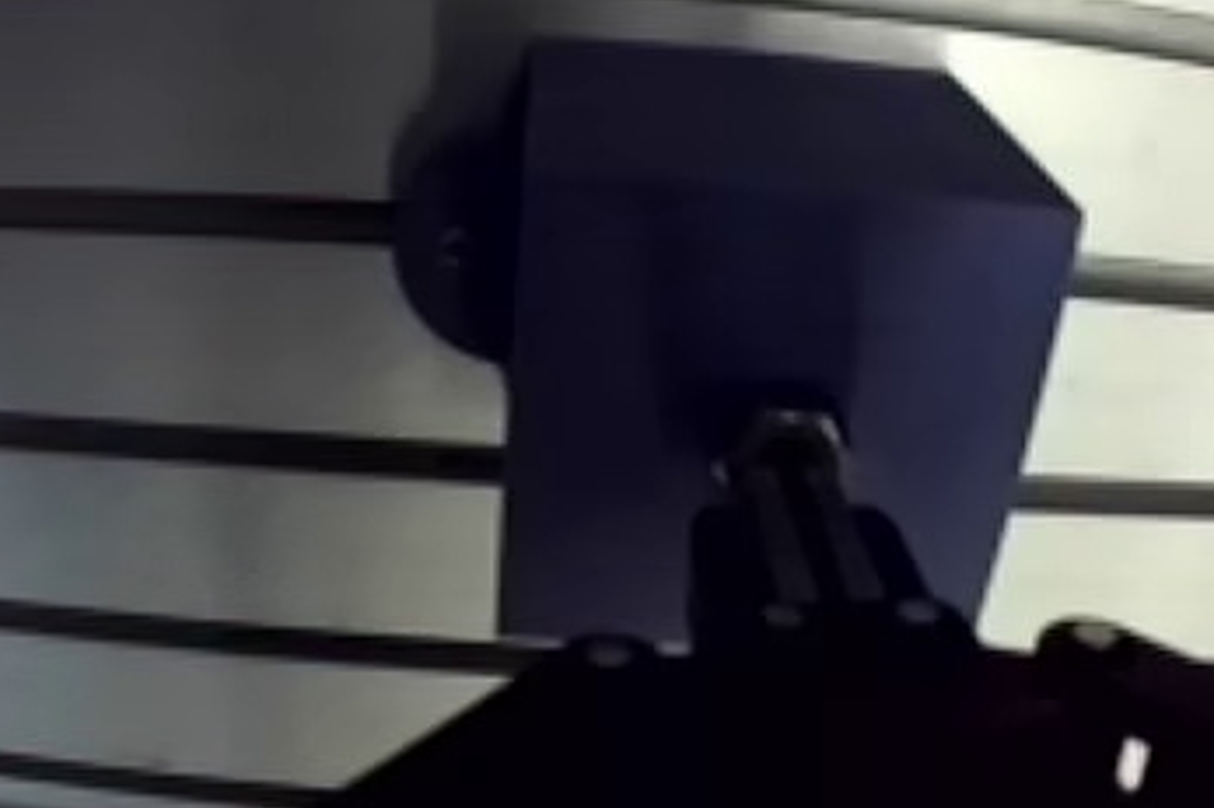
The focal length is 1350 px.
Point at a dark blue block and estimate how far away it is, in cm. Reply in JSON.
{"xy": [799, 232], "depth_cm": 16.8}
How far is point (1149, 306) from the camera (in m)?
0.250
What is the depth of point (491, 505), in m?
0.273
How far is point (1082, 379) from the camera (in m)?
0.257
